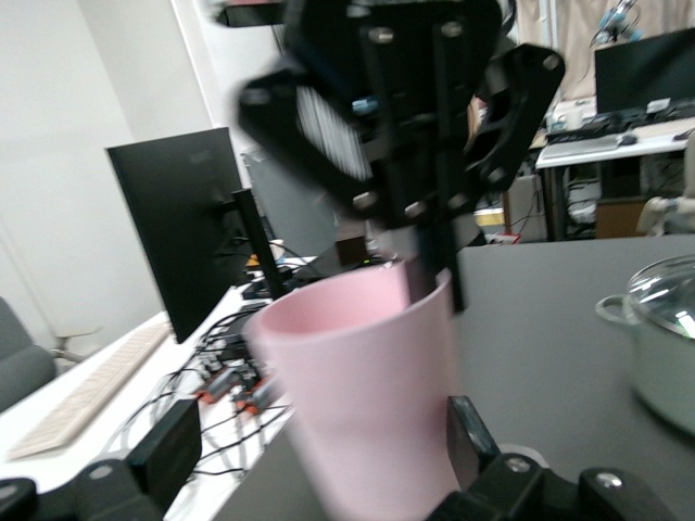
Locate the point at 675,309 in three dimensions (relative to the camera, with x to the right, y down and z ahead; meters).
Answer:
(0.361, 0.050, 0.463)

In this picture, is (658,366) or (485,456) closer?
(485,456)

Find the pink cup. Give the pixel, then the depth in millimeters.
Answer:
[358, 402], 148 millimeters

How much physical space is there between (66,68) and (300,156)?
258.0 cm

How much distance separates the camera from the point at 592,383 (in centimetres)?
58.4

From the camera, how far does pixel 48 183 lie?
1988 mm

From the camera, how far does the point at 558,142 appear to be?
7.338 ft

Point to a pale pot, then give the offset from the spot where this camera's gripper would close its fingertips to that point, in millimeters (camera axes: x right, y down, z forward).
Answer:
(660, 347), offset (353, 30, 297)

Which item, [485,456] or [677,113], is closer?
[485,456]

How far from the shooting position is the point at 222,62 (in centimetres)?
203.5

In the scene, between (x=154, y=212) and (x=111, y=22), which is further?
(x=111, y=22)

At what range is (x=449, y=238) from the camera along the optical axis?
0.17 meters

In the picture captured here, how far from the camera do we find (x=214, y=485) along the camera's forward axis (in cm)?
58.2

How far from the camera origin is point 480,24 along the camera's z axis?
159mm

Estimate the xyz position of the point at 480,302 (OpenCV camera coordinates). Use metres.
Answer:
(0.268, 0.077, 0.870)

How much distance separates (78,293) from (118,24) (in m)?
1.38

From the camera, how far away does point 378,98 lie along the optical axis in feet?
0.50

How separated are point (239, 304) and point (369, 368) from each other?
1076mm

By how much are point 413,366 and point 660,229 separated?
2.00 m
